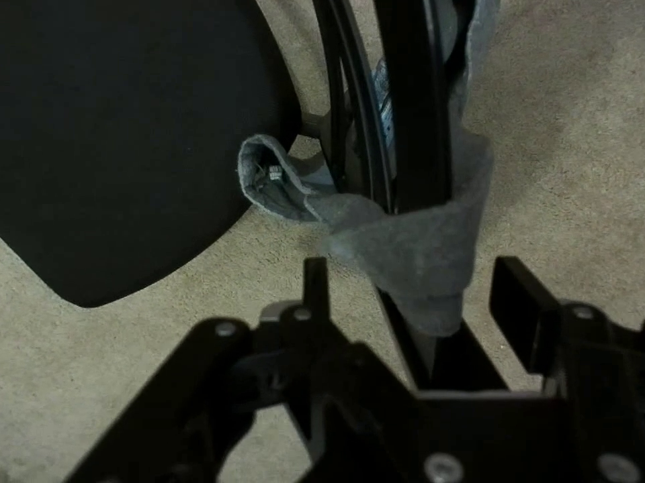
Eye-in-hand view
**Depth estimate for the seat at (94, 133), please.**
0.549 metres.

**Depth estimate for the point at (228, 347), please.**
0.109 metres.

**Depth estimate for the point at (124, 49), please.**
0.509 metres.

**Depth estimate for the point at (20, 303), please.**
1.284 metres.

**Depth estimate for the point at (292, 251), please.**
1.146 metres.

